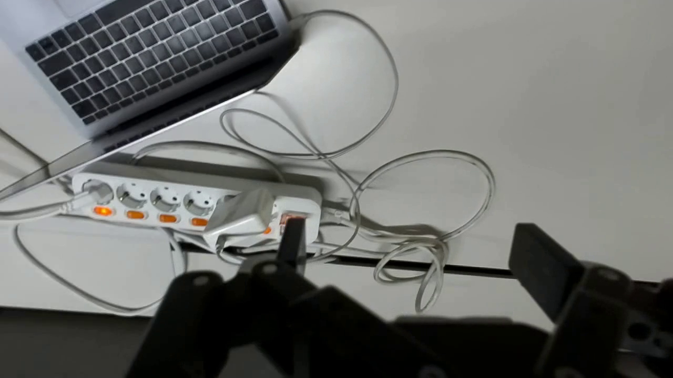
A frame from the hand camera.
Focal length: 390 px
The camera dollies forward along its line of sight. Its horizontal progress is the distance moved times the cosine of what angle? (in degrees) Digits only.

59

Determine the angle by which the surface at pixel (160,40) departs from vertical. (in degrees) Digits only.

88

